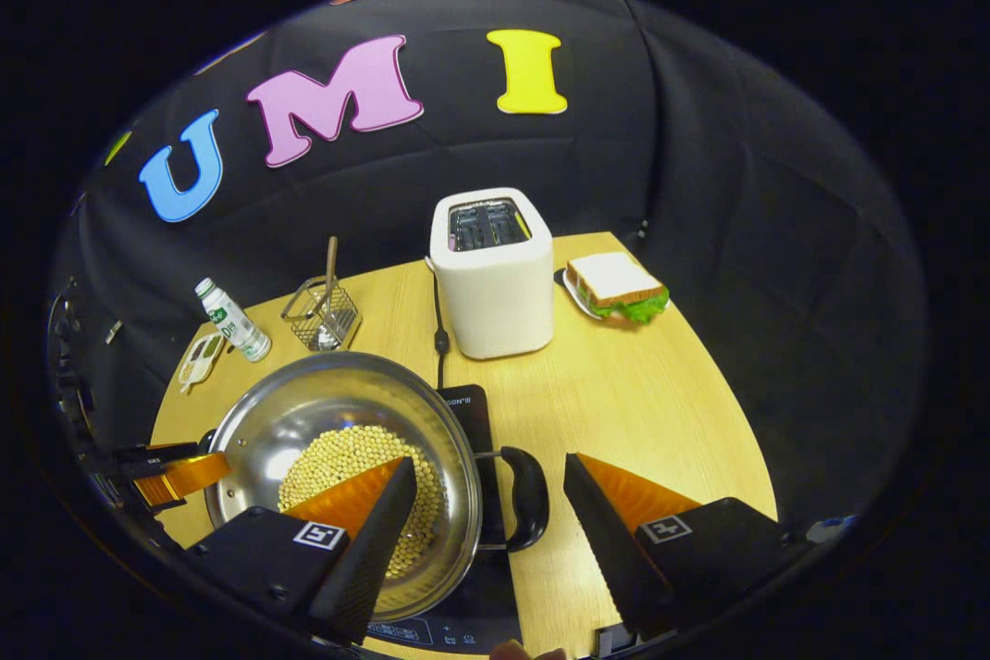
Could a parallel gripper set to 5 centimetres close around the white toaster at (490, 235)?
(A) Yes
(B) No
Answer: (B)
Which object has the greater depth, the pot at (334, 390) or the white toaster at (490, 235)?
(A) the white toaster
(B) the pot
Answer: (A)
